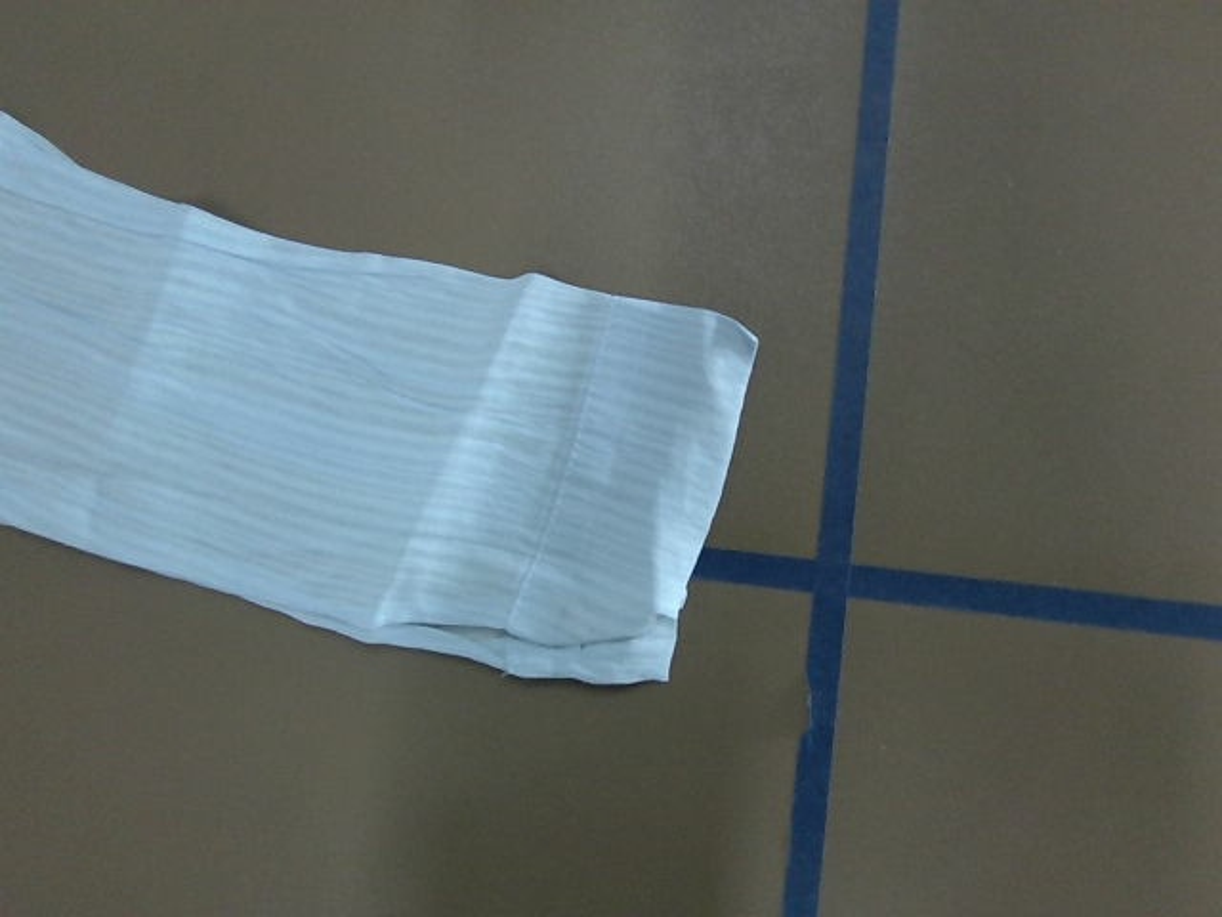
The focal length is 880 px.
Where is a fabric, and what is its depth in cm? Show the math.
Location: (388, 449)
Opposite edges: (276, 608), (374, 254)
Span in pixels = sqrt((374 - 276)**2 + (608 - 254)**2) = 367 px
Physical span ~ 12.0 cm
Depth = focal length * physical span / span in pixels = 880 * 12.0 / 367 = 28.8 cm
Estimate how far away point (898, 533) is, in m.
0.27
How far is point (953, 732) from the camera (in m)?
0.26
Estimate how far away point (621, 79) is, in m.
0.29
